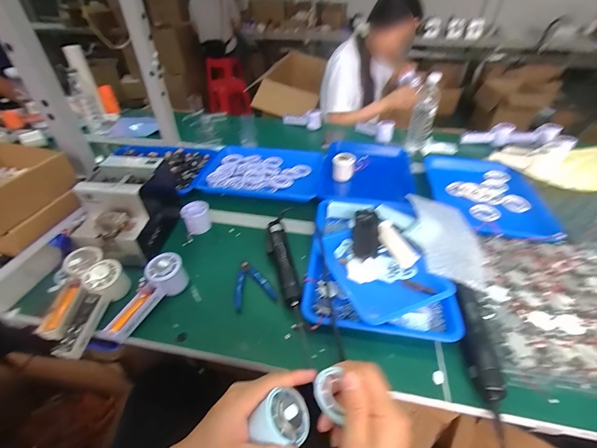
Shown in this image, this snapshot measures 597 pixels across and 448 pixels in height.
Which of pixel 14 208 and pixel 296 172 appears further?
pixel 296 172

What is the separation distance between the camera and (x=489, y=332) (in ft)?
1.48

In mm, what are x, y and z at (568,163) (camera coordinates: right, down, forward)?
(806, -181, 855)

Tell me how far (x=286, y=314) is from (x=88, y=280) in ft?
1.11

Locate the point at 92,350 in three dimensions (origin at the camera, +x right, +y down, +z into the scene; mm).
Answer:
(-622, 381, 864)

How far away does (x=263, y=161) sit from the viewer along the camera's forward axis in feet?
2.94

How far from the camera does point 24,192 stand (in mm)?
474

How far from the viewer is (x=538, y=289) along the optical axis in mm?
498

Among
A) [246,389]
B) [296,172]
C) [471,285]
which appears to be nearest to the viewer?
[246,389]

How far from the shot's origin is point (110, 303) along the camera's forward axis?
1.663 ft

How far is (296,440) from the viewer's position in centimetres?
28.5

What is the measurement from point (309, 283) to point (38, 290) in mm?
505

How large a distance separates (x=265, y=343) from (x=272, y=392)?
0.16 m

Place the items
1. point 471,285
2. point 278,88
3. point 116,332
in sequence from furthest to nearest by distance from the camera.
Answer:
point 278,88, point 471,285, point 116,332

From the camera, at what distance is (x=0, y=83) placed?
123.6cm

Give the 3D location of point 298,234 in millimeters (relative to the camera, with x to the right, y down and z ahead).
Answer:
(0, 23, 648)

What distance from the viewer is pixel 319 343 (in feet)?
1.49

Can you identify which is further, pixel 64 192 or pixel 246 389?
pixel 64 192

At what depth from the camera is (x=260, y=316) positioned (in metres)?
0.50

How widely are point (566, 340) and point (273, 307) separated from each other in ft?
1.49

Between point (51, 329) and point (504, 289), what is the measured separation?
74.9 centimetres

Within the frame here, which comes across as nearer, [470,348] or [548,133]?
[470,348]

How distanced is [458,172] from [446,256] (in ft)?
1.49
